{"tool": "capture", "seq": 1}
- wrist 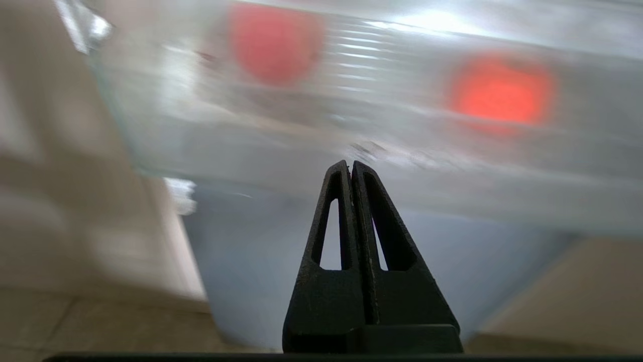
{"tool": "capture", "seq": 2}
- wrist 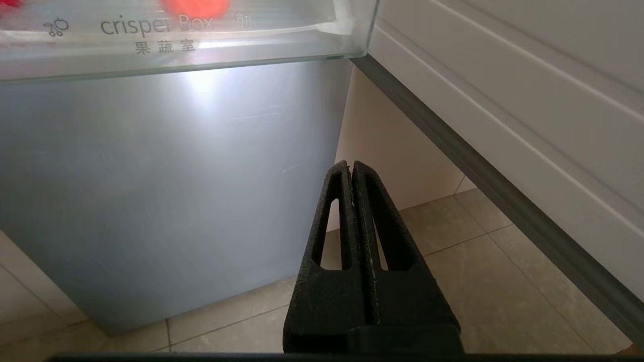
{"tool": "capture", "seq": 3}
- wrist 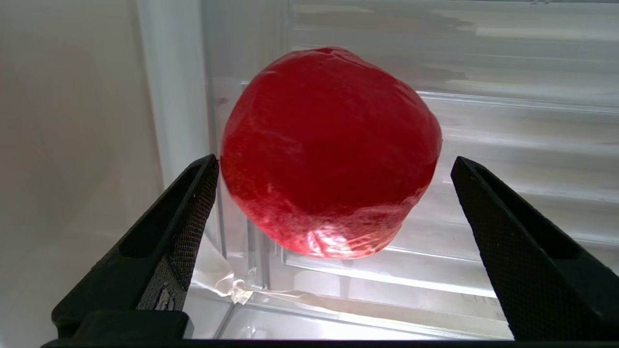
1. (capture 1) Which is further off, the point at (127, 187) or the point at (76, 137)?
The point at (127, 187).
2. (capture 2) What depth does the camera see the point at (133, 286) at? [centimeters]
80.8 centimeters.
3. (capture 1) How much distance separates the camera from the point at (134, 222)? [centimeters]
69.9 centimeters.
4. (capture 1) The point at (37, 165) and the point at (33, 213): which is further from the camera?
The point at (33, 213).
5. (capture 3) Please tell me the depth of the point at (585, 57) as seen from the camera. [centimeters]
14.6 centimeters.
